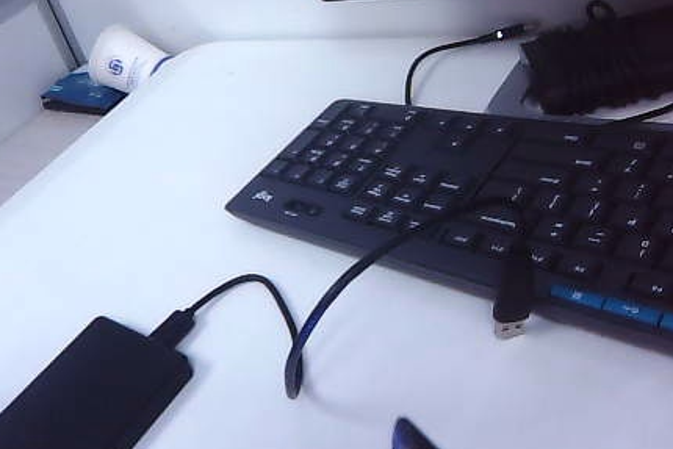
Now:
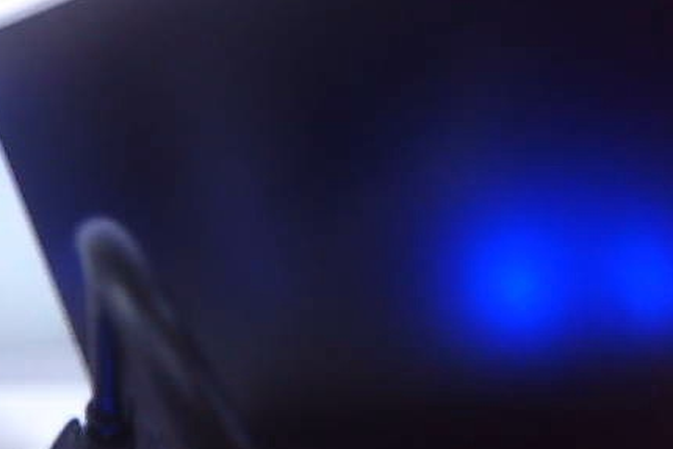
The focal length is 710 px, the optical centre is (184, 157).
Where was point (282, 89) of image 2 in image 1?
out of view
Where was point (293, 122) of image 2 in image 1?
out of view
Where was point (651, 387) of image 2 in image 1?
out of view
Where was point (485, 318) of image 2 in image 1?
out of view
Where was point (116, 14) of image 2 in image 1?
out of view
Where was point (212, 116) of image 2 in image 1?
out of view
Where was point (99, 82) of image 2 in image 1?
out of view
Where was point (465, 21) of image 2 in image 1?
out of view
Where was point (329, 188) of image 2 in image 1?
out of view
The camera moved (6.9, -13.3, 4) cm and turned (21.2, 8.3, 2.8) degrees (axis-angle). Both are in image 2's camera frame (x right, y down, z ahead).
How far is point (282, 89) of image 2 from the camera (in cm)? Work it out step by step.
Same point in image 1: out of view, so can't triangulate
Estimated depth: about 36.1 cm
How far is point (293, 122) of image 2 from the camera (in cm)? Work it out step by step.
Same point in image 1: out of view, so can't triangulate
Estimated depth: about 36.4 cm
